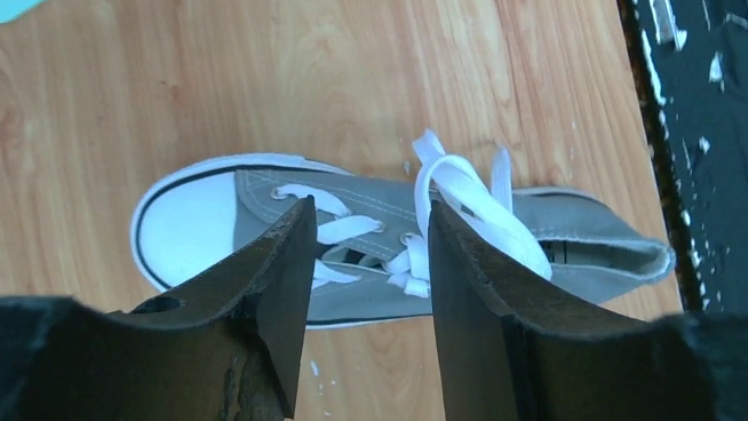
> Q: how far are the fingertips from the shoe?
[a] 51 mm
[b] 77 mm
[c] 117 mm
[d] 33 mm
c
